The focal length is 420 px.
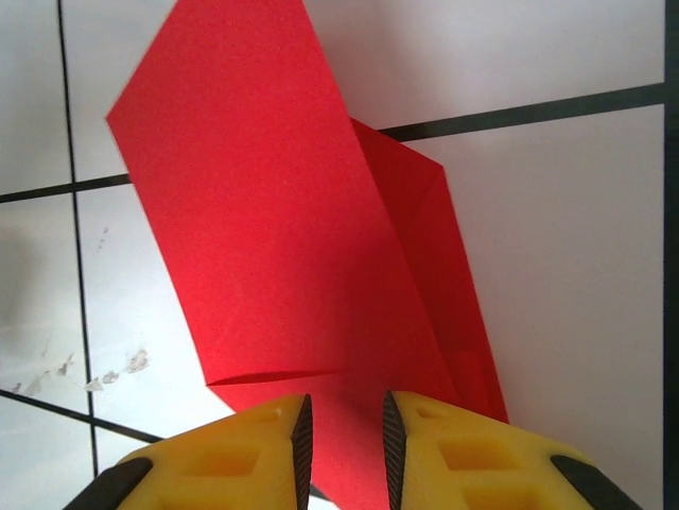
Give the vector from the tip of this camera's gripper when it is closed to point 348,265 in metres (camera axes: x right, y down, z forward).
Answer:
(0.000, -0.033, 0.003)

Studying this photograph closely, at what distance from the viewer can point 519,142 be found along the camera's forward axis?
3.59 inches

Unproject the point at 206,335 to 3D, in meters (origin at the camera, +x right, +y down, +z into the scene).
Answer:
(-0.044, 0.025, 0.138)

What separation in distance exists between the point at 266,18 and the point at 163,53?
0.038 m

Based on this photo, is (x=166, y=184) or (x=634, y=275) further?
(x=166, y=184)

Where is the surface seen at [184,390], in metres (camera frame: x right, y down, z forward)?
(-0.056, 0.047, 0.150)

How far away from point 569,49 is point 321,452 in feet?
0.378

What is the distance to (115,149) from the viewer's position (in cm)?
15.9

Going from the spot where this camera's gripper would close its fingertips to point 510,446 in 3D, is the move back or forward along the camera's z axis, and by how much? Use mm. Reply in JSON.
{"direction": "back", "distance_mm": 26}

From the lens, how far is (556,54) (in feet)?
0.283

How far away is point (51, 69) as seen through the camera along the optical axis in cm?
17.6

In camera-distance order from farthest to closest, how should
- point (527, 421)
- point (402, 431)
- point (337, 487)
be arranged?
point (337, 487) → point (527, 421) → point (402, 431)

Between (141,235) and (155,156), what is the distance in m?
0.038

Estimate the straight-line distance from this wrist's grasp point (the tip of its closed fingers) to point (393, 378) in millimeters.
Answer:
13

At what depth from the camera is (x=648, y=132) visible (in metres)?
0.080

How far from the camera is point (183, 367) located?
0.489 feet

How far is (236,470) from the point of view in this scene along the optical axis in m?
0.072

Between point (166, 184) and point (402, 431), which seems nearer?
point (402, 431)

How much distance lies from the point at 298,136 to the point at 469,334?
0.060 meters

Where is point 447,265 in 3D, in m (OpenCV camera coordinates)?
(0.025, 0.001, 0.099)

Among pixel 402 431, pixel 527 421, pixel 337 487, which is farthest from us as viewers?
pixel 337 487

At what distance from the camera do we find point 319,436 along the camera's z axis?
0.382 ft

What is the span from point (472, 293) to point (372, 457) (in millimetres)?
49

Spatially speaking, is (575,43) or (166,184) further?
(166,184)

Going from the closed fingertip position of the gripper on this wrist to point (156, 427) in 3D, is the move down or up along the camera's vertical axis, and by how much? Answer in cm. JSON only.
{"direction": "down", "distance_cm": 3.0}

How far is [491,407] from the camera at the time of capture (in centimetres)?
9.6

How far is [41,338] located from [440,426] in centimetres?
20.1
